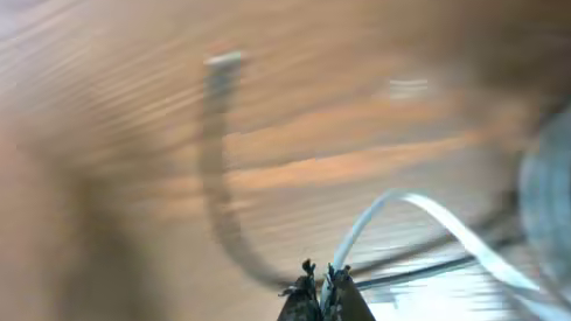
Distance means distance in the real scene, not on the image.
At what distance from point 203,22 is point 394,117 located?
0.143m

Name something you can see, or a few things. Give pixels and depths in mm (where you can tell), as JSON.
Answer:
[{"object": "black cable", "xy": [213, 164]}, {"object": "white cable", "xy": [432, 211]}, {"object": "pale coils", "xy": [535, 186], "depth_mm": 163}]

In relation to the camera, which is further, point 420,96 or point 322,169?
point 322,169

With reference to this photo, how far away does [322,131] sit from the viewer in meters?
0.216

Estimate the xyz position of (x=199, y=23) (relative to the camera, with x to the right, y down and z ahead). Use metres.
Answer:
(-0.057, -0.090, 0.257)

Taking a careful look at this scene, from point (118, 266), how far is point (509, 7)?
12.68 inches

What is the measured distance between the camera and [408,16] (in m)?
0.188

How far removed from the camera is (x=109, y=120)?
0.310m

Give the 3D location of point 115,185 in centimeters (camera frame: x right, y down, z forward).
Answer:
(-13.5, 2.0, 31.1)

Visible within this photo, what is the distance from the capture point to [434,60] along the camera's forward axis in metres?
0.183

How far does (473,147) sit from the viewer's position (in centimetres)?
17.6

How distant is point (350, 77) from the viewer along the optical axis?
8.09 inches

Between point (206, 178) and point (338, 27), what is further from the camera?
point (206, 178)

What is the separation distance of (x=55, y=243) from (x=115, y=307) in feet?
0.300

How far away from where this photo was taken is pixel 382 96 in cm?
19.7

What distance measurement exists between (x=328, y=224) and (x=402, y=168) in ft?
0.177

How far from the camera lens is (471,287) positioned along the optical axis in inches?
7.05

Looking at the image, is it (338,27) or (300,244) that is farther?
(300,244)
